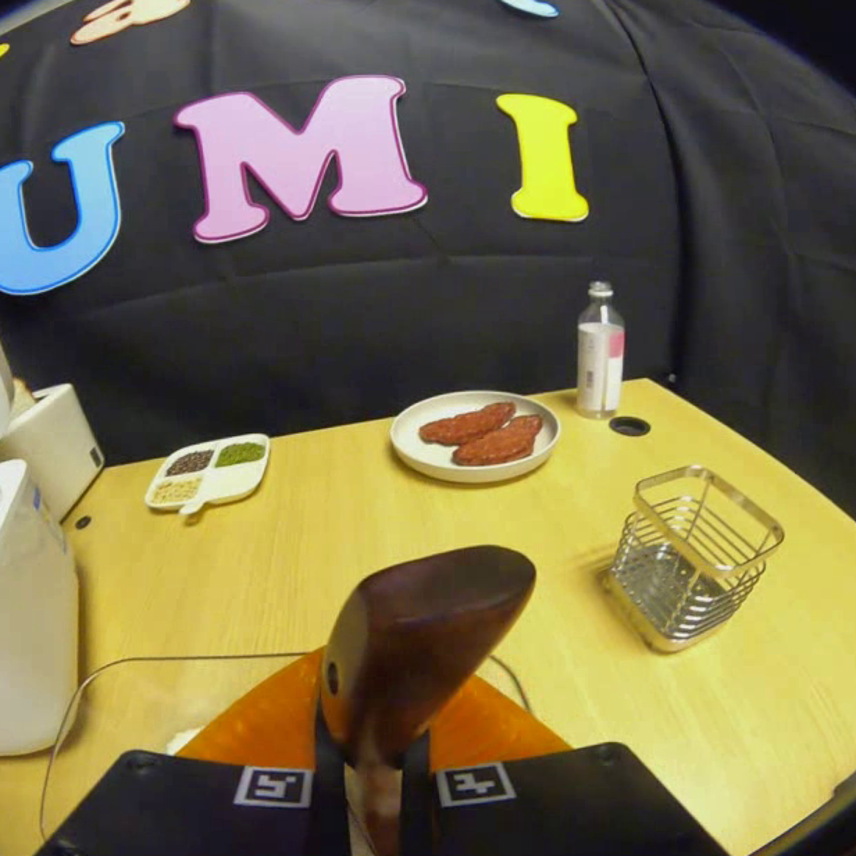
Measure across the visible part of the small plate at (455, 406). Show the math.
Actual size ≈ 21.2 cm
Opposite edges: (391, 437), (557, 437)
Size in pixels = 557 - 391 = 166 px
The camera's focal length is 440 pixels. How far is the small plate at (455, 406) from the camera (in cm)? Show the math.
Distance from the camera = focal length × actual size / size in pixels = 440 × 21.2 / 166 = 56.2 cm
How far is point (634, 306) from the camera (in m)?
0.758
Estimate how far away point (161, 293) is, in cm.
58.7
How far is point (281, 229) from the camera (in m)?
0.581
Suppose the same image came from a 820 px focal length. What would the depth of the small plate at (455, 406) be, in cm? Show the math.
Distance from the camera = focal length × actual size / size in pixels = 820 × 21.2 / 166 = 104.7 cm
